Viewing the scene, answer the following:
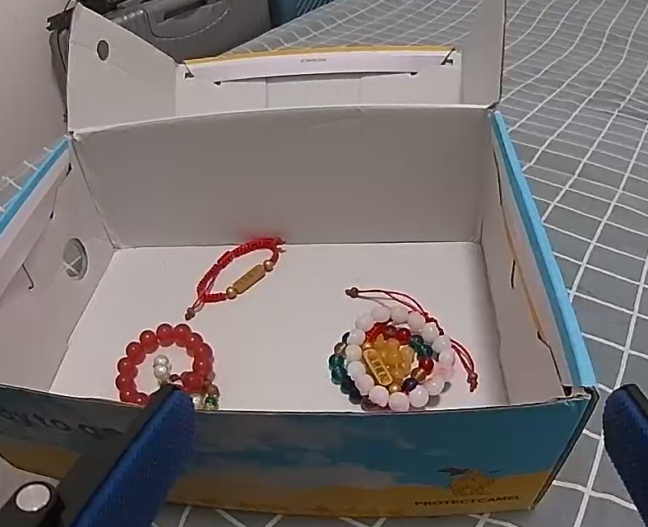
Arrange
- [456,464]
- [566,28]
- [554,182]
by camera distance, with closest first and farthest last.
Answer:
[456,464]
[554,182]
[566,28]

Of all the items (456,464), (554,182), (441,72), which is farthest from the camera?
(441,72)

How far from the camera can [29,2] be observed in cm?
82.5

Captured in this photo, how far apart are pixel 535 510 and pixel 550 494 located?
0.043 ft

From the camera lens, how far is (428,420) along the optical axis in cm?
17.0

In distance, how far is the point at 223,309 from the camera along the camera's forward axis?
14.67 inches

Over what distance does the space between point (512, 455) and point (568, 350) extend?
50 millimetres

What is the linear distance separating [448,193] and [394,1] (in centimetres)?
85.2

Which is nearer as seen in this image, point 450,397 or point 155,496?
point 155,496

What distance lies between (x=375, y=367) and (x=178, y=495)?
0.14 meters

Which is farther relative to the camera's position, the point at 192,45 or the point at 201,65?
the point at 192,45

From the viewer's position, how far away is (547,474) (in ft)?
0.67

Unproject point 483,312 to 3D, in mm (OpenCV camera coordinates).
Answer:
(110, 34, 339)

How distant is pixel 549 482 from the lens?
20.9cm

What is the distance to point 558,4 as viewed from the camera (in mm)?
919

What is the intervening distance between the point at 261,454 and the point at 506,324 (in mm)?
175

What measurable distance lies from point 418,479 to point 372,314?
0.431 feet

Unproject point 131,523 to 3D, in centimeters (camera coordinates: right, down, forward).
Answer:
(-3.7, 4.7, 8.0)

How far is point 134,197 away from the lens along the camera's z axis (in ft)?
1.32

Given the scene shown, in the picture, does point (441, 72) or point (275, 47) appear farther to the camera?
point (275, 47)

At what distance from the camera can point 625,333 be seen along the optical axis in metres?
0.30

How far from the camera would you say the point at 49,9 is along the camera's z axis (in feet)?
2.85

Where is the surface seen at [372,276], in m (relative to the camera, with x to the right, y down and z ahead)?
(0.036, 0.010, 0.380)
